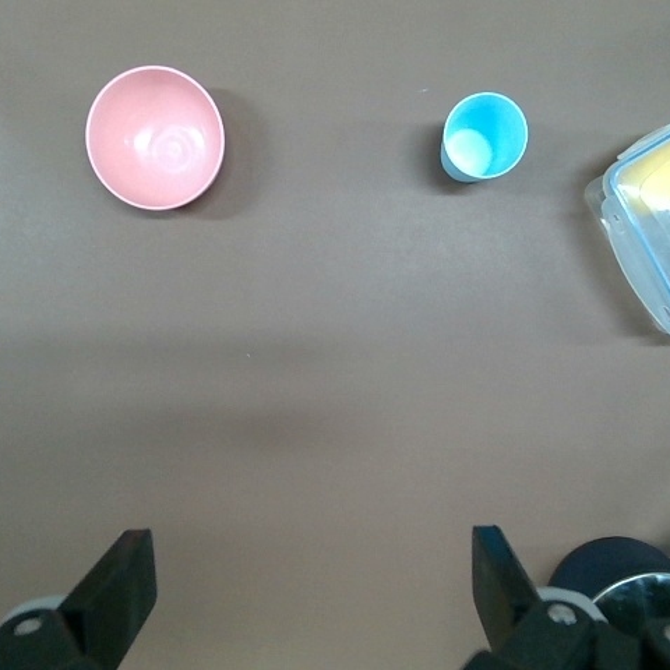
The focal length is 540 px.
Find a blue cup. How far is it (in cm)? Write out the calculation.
Position in the image: (485, 129)
Endpoints: (484, 92), (484, 179)
Size in the image = 179 − 92 = 87 px
Actual size ≈ 8.8 cm
Distance = focal length × actual size ÷ size in the image = 540 × 8.8 ÷ 87 = 54.6 cm
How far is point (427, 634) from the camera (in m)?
0.63
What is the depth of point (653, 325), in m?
0.59
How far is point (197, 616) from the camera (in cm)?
63.0
